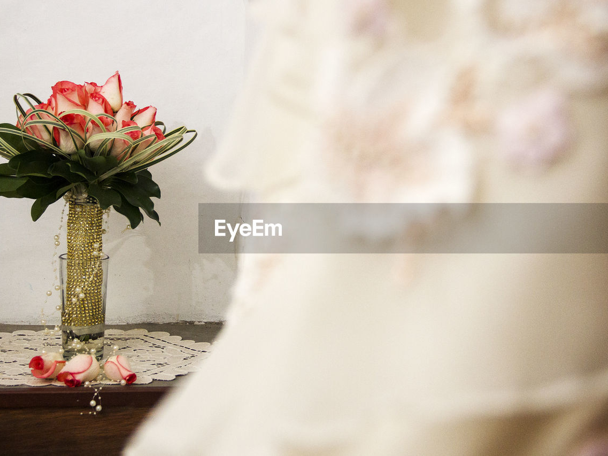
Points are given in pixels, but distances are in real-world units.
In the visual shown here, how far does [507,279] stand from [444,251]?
27 mm

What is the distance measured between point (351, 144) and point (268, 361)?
10 centimetres

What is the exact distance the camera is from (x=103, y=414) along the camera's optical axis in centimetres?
83

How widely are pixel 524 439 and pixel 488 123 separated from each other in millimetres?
133

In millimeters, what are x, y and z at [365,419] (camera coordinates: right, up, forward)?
(25, -79, 210)

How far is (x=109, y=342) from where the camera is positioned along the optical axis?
3.46 ft

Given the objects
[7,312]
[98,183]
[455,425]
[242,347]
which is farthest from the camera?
[7,312]

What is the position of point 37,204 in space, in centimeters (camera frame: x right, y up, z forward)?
(-49, 4, 93)

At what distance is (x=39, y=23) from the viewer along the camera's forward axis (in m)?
1.16

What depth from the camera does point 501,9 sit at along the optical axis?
21 cm

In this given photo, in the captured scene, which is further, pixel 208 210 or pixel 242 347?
pixel 208 210

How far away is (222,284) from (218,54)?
1.87ft

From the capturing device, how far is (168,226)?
1249mm

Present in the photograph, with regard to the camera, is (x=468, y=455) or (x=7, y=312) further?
(x=7, y=312)

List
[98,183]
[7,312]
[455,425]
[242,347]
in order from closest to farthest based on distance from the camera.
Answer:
[455,425] → [242,347] → [98,183] → [7,312]

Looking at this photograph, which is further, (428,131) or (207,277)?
(207,277)

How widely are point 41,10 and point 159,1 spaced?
27 cm

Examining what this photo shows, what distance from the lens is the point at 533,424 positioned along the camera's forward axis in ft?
0.69

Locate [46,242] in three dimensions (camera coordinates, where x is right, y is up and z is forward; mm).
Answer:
(-614, -34, 1206)

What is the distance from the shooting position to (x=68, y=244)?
93 cm

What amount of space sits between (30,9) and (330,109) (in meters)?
1.21

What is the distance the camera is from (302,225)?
240 millimetres

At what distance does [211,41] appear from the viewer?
4.06 ft
